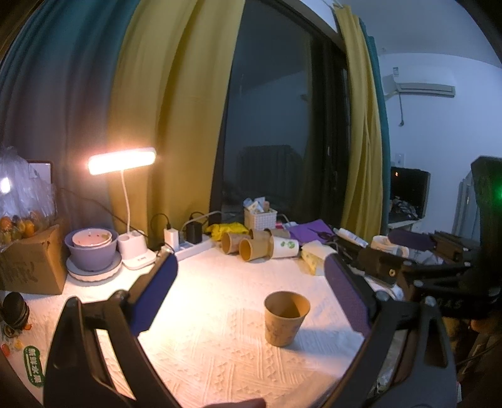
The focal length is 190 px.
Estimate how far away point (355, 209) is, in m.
1.122
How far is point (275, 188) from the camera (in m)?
1.012
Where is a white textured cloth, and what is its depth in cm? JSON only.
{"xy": [204, 343], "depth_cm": 25.3}
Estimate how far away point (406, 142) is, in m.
1.471
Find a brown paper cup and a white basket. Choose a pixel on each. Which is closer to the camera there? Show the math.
Brown paper cup: pixel (286, 309), depth ≈ 29.8 cm
White basket: pixel (260, 221), depth ≈ 68.5 cm
Depths: 29.8 < 68.5
Answer: brown paper cup
